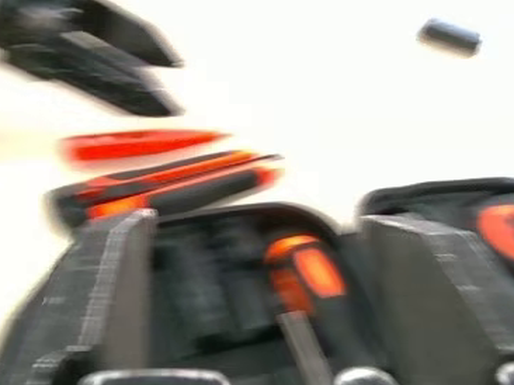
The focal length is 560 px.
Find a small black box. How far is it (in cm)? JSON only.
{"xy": [448, 35], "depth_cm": 50.7}
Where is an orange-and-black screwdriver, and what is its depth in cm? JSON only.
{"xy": [308, 281], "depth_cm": 23.8}
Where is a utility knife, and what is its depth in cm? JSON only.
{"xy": [166, 188], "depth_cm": 30.0}
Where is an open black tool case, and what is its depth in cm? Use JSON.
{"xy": [201, 243], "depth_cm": 25.8}
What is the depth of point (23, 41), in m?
0.276
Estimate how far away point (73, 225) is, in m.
0.280
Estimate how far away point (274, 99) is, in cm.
40.3
